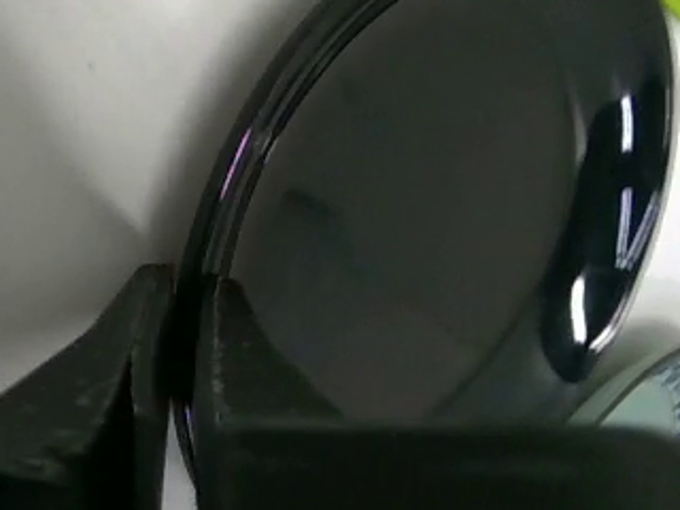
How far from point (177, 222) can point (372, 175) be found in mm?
42

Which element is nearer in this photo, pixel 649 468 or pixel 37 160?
pixel 649 468

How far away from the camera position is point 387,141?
0.551 ft

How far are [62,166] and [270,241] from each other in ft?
0.140

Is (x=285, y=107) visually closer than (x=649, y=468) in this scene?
No

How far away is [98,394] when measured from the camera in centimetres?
8.7

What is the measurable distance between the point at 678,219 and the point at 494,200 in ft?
0.391

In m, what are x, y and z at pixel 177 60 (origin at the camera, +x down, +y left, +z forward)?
(-0.033, 0.027, 0.137)

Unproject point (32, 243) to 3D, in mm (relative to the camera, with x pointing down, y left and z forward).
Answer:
(-2, 50, 130)

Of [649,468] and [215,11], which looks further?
[215,11]

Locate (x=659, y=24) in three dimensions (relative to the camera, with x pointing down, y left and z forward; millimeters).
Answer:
(-55, -75, 206)

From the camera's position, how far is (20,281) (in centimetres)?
13.1

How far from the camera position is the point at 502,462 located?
35mm

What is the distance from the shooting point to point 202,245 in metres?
0.138

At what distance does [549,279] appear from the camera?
228 millimetres

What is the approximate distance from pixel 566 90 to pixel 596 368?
89 mm

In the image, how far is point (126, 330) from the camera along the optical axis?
0.358ft

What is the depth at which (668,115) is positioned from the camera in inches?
8.81

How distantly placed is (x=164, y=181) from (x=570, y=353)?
142mm

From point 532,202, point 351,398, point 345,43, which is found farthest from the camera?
point 532,202

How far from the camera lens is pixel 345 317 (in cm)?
17.8

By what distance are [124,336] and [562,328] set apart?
0.516 feet

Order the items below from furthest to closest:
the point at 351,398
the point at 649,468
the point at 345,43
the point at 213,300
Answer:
1. the point at 351,398
2. the point at 345,43
3. the point at 213,300
4. the point at 649,468
